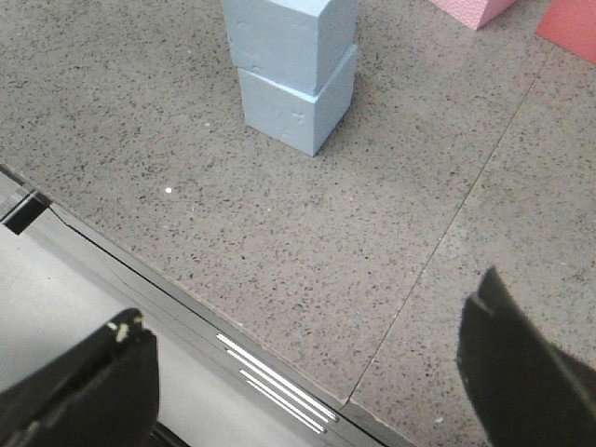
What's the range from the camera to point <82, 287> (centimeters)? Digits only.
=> 121.2
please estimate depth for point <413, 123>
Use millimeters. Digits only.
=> 354
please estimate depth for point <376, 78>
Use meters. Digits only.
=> 0.376
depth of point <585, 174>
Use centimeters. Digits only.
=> 33.2
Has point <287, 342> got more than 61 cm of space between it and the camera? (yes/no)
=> No
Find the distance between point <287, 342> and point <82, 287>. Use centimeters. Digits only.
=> 109.4
